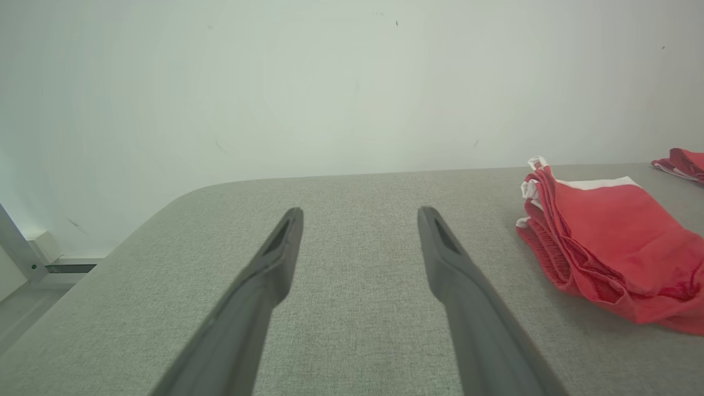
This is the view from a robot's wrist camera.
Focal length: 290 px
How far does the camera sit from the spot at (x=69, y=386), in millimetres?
Maybe 207mm.
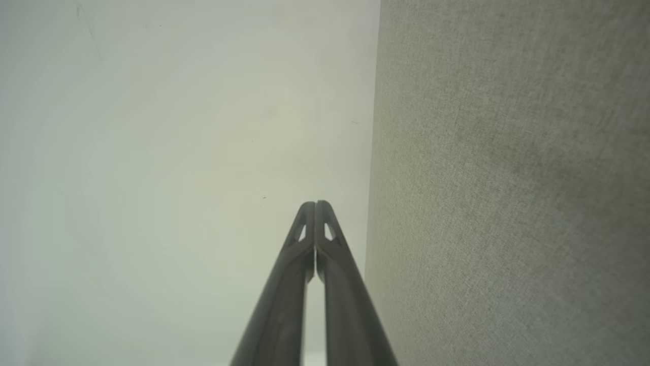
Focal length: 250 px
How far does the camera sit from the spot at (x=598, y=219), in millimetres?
Maybe 102mm.
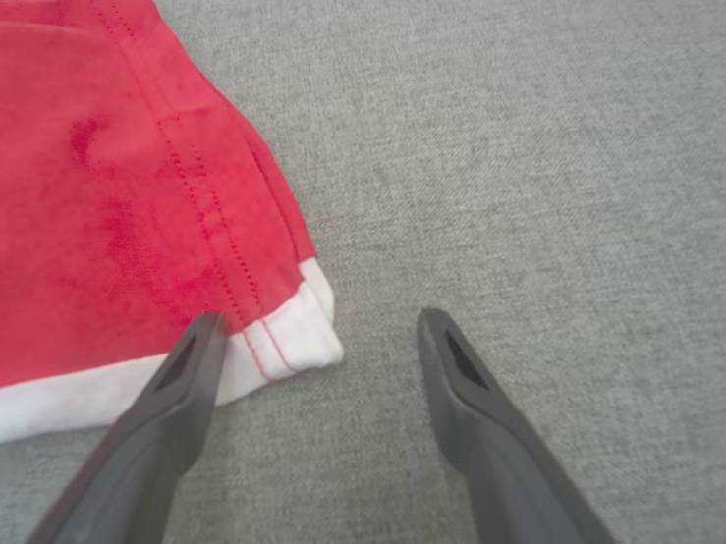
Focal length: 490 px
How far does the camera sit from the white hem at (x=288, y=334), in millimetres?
Maybe 105mm.
